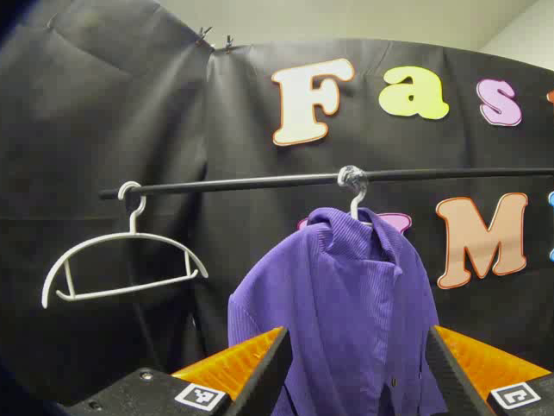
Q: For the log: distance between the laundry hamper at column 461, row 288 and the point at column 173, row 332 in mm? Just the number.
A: no laundry hamper in this image
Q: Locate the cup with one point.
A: can't see any cup
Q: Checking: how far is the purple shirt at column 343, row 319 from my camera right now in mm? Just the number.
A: 304
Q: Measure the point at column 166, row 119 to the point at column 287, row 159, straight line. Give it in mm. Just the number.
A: 379
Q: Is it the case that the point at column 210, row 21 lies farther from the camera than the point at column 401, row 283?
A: yes
